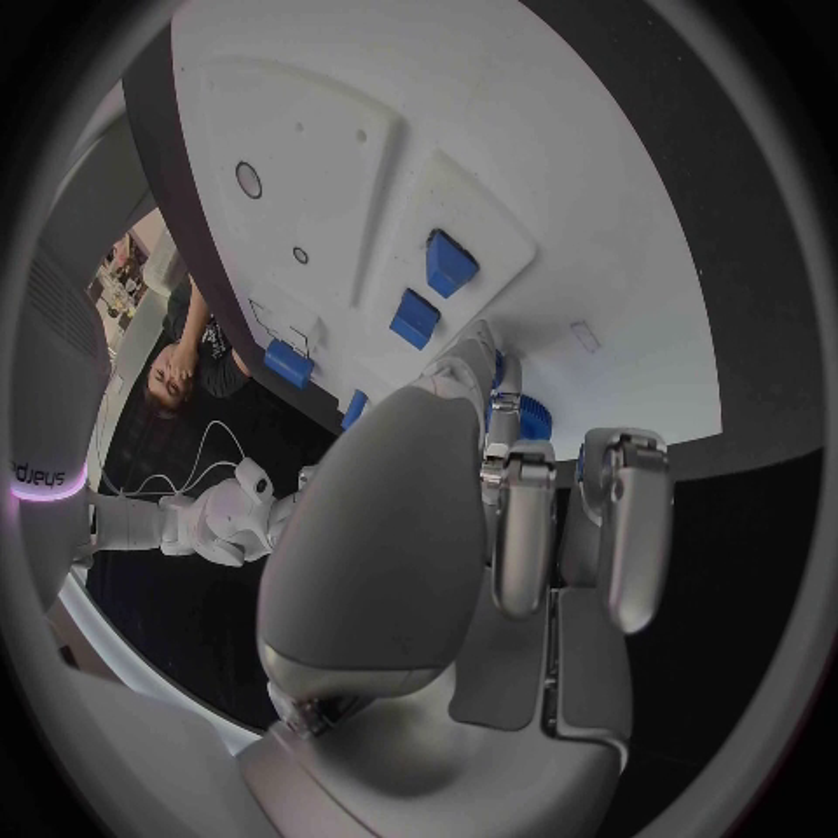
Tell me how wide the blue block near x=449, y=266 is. 1.8 centimeters
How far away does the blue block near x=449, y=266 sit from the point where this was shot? 8.5 centimeters
